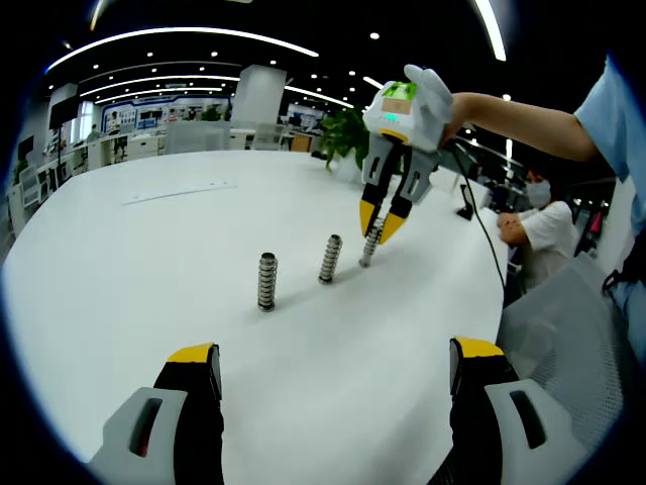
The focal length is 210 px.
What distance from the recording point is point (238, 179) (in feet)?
1.710

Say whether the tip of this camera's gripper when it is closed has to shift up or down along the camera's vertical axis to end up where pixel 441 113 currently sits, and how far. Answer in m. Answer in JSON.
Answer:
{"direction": "up", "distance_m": 0.170}

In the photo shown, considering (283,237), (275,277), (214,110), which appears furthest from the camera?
(214,110)

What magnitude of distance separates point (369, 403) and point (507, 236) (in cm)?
84.4

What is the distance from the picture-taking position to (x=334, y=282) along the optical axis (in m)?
0.254

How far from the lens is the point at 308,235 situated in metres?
0.337

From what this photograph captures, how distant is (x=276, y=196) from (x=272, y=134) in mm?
3045

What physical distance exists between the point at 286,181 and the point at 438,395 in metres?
0.587

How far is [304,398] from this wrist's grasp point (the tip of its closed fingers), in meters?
0.059

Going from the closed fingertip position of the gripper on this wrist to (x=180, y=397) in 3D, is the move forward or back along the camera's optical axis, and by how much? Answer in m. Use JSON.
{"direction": "back", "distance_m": 0.066}

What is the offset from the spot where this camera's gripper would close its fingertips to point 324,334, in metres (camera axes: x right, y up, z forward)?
(-0.010, -0.023, 0.069)

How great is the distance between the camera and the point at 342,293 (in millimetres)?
239

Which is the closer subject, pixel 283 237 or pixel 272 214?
pixel 283 237

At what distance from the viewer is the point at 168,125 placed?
0.854m

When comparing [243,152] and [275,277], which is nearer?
[275,277]

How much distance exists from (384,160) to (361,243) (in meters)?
0.156

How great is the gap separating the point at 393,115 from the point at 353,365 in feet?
0.703

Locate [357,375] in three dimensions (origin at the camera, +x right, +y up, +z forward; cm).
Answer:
(2.1, -10.7, 15.3)

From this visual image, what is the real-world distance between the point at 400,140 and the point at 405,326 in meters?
0.190

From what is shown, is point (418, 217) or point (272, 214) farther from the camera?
point (418, 217)

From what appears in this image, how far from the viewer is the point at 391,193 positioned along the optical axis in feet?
2.425

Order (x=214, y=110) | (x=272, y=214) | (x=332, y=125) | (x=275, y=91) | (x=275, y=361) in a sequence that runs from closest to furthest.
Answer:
1. (x=275, y=361)
2. (x=272, y=214)
3. (x=332, y=125)
4. (x=214, y=110)
5. (x=275, y=91)

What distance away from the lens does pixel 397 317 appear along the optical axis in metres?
0.222

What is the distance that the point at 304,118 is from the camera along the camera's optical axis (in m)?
5.420

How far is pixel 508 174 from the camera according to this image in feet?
12.284

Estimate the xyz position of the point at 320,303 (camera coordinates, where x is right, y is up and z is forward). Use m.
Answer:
(-0.012, -0.060, 0.218)

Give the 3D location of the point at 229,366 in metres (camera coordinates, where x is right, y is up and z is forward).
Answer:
(-0.079, -0.093, 0.133)
